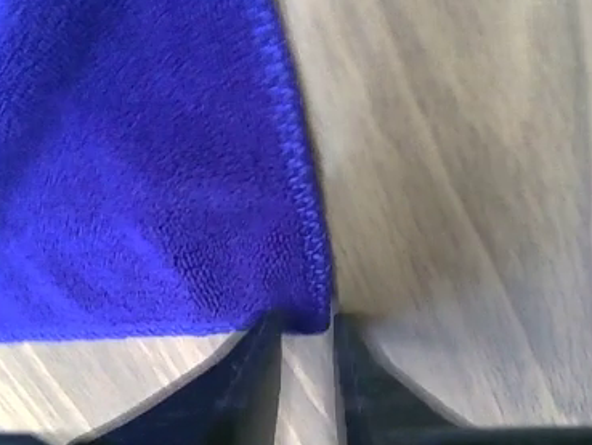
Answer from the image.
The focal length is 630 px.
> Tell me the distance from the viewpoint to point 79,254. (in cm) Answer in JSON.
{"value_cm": 16.3}
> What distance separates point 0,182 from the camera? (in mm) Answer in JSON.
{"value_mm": 156}
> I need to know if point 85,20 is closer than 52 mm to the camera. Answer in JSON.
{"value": false}
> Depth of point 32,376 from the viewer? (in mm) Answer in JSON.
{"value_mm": 204}
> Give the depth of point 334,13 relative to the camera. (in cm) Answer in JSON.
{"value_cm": 11.3}
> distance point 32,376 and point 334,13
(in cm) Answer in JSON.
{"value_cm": 15.6}
